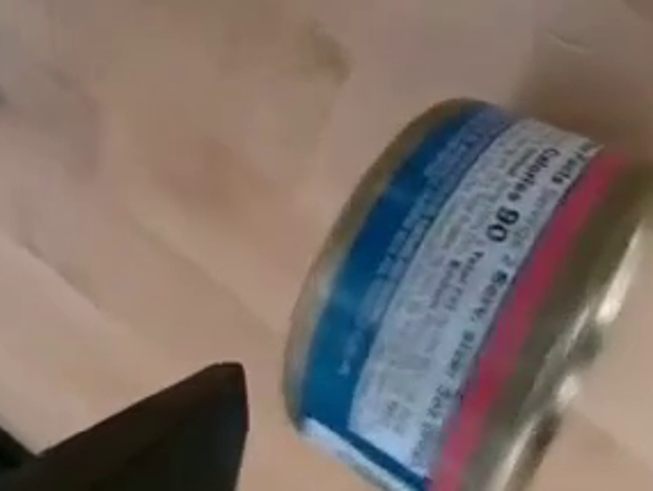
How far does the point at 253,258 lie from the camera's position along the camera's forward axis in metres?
0.234

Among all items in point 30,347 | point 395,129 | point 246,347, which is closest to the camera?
point 395,129

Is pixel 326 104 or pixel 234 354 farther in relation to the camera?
pixel 234 354

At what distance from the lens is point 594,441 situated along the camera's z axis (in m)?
0.196

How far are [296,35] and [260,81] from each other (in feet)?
0.060

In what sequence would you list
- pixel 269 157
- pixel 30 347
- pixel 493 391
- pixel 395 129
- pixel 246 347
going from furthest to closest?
pixel 30 347, pixel 246 347, pixel 269 157, pixel 395 129, pixel 493 391

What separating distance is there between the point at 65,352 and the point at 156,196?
0.099m

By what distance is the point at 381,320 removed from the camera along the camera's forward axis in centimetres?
11.8

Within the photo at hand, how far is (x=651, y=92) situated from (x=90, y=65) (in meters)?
0.165

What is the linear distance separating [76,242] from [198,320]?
2.16 inches

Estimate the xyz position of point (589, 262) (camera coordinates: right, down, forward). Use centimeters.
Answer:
(4.0, 0.3, 10.9)

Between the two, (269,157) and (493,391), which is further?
(269,157)

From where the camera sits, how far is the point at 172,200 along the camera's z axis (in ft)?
0.794

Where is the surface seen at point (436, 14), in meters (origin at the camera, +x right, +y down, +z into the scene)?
(0.026, -0.053, 0.171)

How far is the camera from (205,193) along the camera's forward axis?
234 mm

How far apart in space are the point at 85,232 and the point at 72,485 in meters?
0.211

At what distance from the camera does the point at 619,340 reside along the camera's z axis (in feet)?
0.589

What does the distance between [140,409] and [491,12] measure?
119 millimetres

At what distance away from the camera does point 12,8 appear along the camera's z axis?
0.243 meters

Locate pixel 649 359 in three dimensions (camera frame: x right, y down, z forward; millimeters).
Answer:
(81, 29, 177)

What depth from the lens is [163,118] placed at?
0.754 feet

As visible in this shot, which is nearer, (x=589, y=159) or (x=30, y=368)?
(x=589, y=159)

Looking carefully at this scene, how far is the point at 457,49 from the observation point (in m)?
0.171
